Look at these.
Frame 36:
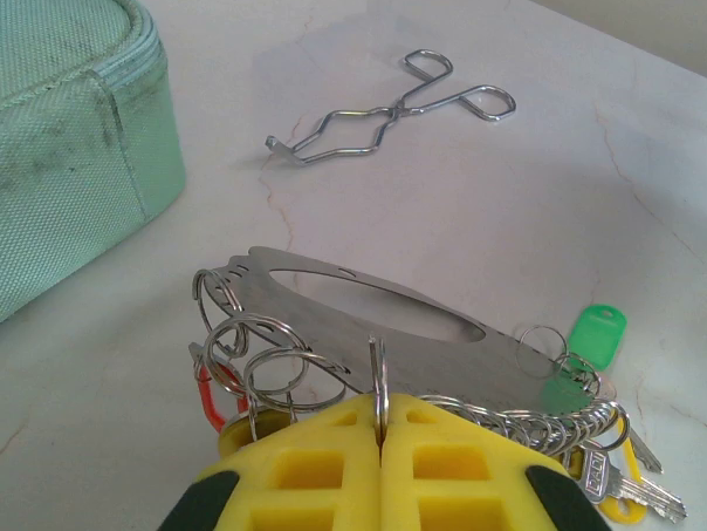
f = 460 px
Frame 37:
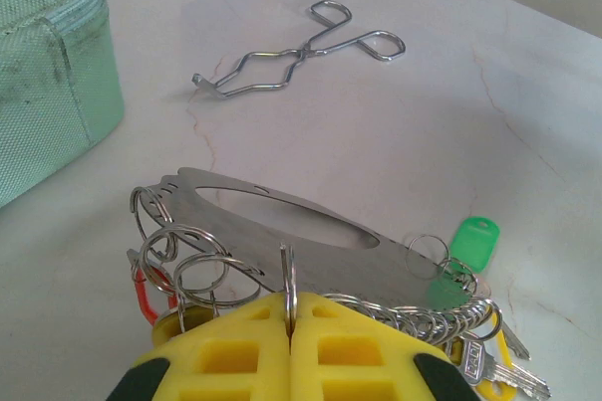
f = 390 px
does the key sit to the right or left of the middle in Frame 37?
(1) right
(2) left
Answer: 1
